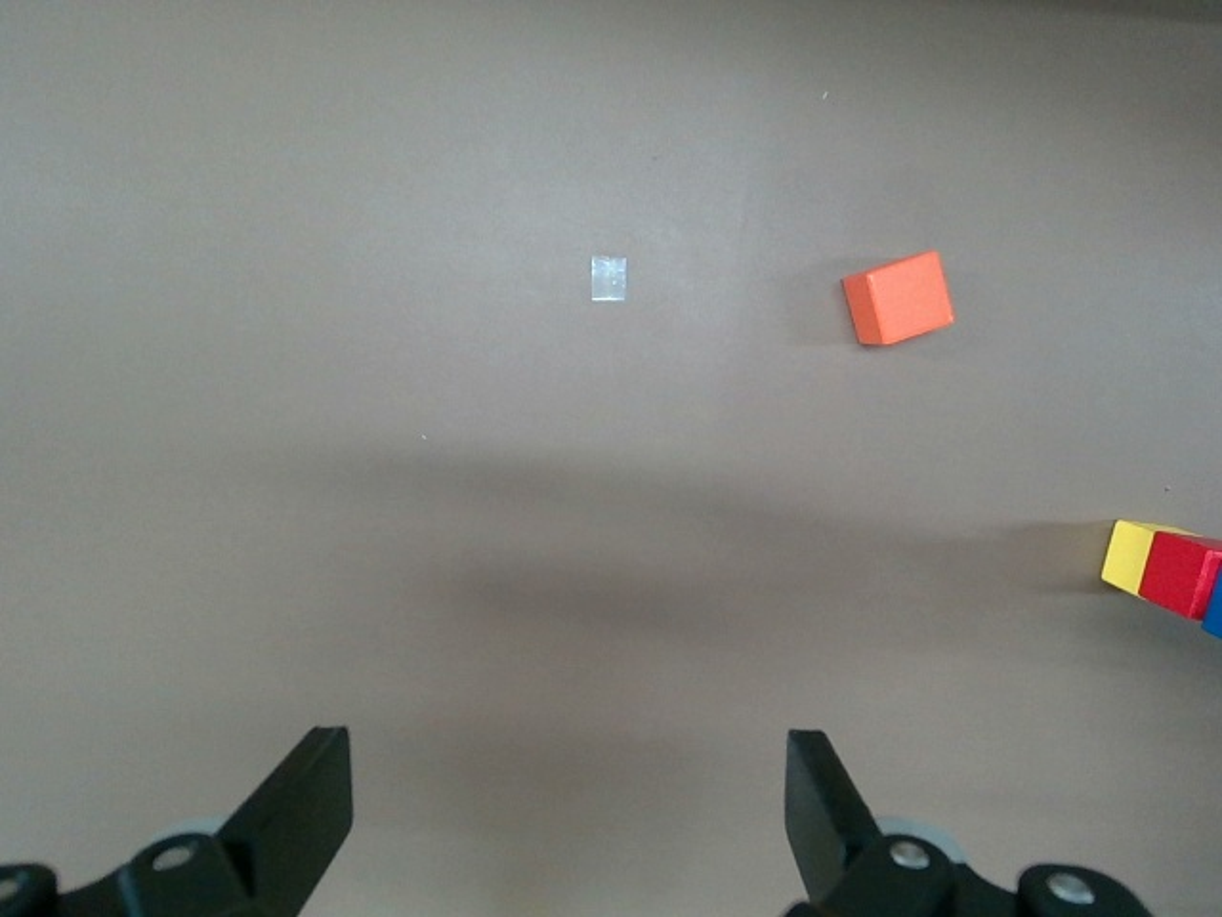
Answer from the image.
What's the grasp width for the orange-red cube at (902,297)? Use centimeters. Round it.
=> 6 cm
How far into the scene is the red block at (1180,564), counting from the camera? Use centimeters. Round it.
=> 50 cm
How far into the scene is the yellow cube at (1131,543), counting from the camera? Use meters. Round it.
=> 0.55 m
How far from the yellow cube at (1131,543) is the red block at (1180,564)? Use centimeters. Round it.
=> 5 cm
